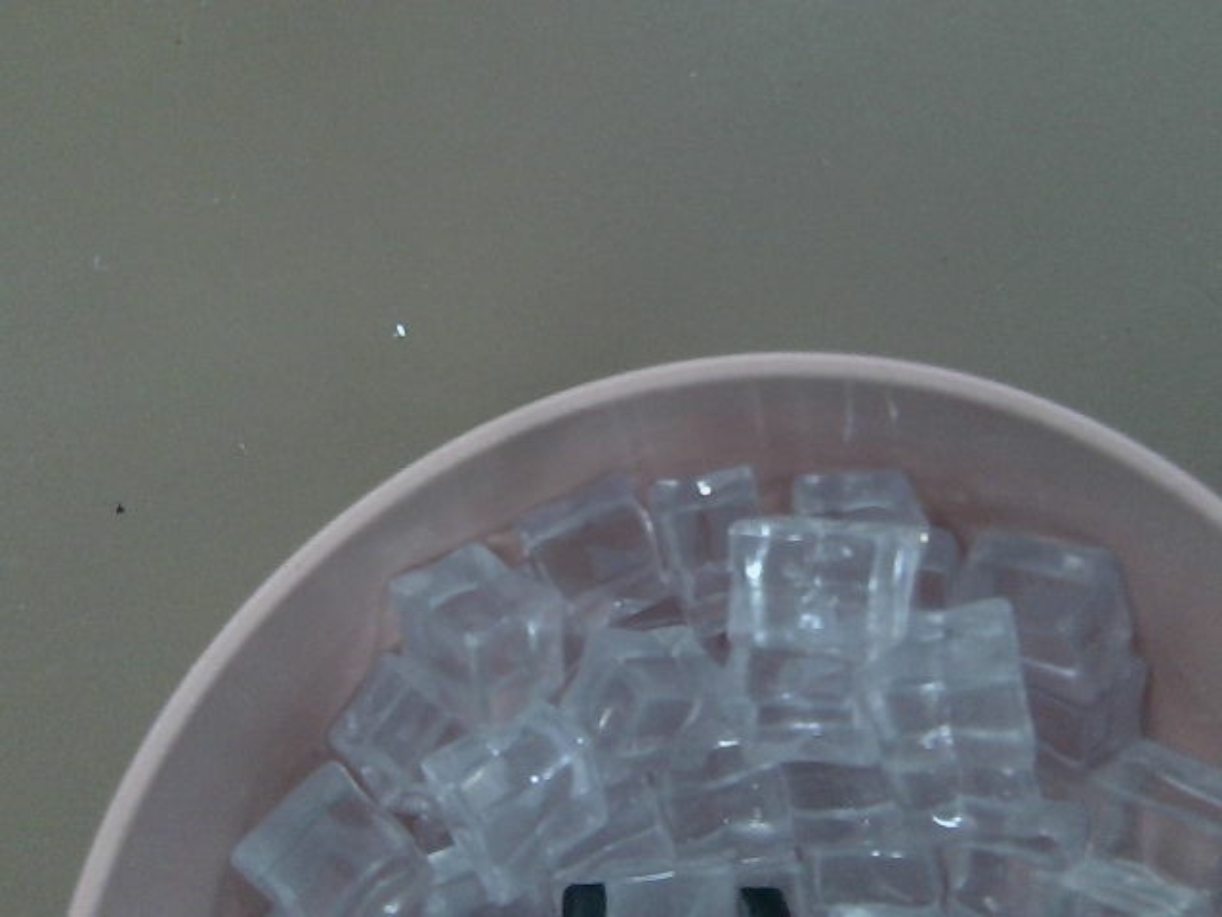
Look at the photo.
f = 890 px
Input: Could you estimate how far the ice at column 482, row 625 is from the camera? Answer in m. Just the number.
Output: 0.146
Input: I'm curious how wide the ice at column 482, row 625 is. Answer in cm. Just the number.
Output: 2.7
